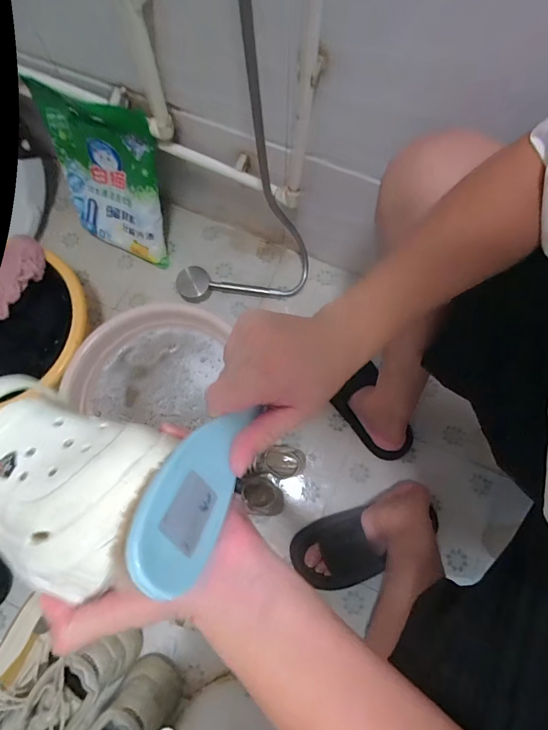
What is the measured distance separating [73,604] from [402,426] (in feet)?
2.059

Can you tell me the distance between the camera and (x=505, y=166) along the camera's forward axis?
297mm

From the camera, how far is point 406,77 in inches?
17.27

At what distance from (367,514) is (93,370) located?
560 mm

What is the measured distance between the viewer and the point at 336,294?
2.845 feet

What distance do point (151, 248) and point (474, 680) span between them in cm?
86.6

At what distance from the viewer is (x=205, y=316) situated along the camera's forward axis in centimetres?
70.9

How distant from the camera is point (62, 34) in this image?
1.947 feet

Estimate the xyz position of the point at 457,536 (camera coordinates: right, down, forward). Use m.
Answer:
(0.351, 0.328, 0.720)

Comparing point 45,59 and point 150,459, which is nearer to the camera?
point 150,459

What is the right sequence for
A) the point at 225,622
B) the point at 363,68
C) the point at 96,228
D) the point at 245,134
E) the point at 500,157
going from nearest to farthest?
the point at 225,622, the point at 500,157, the point at 363,68, the point at 245,134, the point at 96,228

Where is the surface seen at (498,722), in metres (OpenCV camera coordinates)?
(0.173, 0.276, 0.291)

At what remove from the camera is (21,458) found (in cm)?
26.1

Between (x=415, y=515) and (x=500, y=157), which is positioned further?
(x=415, y=515)

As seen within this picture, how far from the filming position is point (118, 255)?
2.906 feet

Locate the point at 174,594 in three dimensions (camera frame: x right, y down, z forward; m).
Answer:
(-0.046, 0.106, 0.174)

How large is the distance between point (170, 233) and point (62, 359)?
0.391 meters

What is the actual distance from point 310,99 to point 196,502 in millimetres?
533

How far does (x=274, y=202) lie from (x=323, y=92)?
0.210 m

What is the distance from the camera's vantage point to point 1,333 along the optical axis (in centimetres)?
72.7

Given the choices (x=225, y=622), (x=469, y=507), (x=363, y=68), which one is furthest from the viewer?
(x=469, y=507)

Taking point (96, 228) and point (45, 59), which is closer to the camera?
point (45, 59)

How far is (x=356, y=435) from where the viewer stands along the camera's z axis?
2.548 ft
